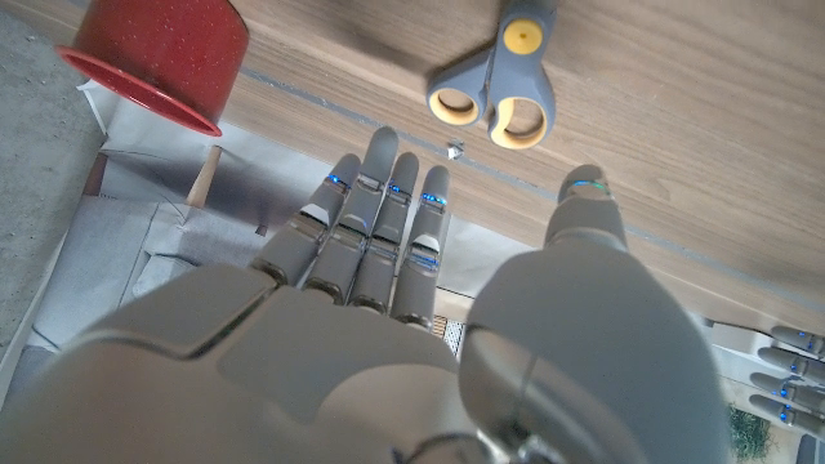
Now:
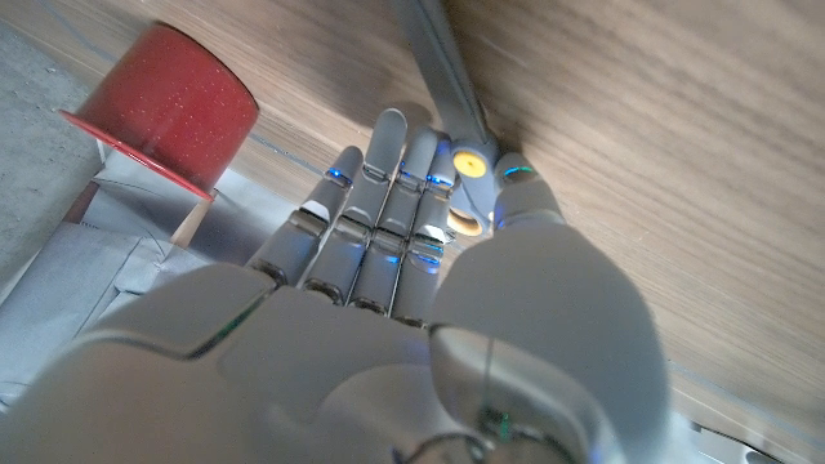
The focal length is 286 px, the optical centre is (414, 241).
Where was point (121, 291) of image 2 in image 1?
[152, 255]
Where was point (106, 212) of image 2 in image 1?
[120, 181]
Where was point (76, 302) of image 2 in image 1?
[115, 269]
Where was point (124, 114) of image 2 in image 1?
[117, 41]
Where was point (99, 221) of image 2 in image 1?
[116, 191]
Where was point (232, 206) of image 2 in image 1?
[238, 162]
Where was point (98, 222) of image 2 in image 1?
[115, 192]
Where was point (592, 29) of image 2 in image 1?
out of view
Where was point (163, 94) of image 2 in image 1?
[150, 16]
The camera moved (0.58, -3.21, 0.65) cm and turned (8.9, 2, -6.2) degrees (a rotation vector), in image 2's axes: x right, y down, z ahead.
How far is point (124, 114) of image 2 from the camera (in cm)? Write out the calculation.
Same point in image 1: (117, 41)
Lens distortion: small, but non-square pixels can throw off triangulation
Depth ≈ 18.7 cm
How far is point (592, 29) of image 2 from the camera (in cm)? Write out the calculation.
Same point in image 1: out of view, so can't triangulate
Depth ≈ 7.5 cm
